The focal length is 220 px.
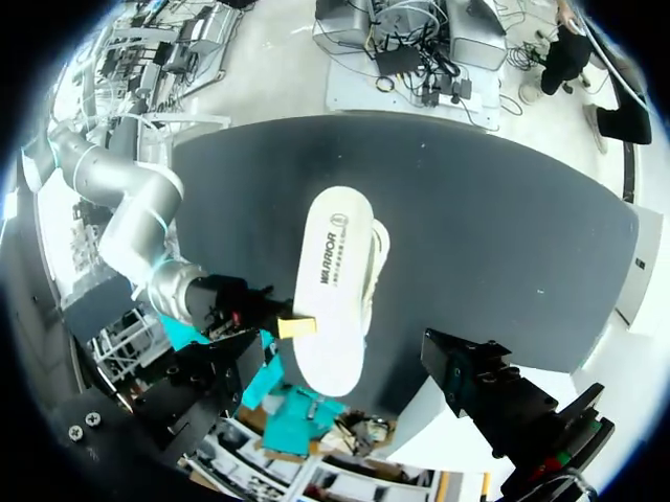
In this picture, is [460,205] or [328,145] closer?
[460,205]

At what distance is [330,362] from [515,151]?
0.373m

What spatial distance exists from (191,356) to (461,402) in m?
0.103

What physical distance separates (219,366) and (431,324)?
0.359 meters

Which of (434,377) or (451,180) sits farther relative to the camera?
(451,180)

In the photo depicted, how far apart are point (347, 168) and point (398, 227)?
117 mm

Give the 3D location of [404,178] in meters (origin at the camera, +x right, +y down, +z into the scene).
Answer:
(0.089, -0.112, 0.290)

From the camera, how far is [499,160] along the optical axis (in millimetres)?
226

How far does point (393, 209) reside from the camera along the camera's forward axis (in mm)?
312

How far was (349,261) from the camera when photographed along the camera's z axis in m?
0.206

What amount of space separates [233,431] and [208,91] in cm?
323.2

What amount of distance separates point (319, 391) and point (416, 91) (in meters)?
1.056

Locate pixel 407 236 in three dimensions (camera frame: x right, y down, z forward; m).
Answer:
(0.098, -0.030, 0.318)

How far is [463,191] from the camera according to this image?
0.264 m

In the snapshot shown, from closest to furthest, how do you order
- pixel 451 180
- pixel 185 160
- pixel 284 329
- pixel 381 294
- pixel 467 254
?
pixel 284 329 → pixel 451 180 → pixel 467 254 → pixel 381 294 → pixel 185 160

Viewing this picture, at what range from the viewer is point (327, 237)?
0.210 metres

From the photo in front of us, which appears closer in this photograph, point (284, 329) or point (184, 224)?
point (284, 329)

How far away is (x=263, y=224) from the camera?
414 mm

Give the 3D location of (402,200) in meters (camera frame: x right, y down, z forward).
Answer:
(0.088, -0.082, 0.302)

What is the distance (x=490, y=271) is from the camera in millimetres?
282

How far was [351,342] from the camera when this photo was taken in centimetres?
22.2

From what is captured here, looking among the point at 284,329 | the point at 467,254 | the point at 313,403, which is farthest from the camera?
the point at 313,403

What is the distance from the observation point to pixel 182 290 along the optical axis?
248mm
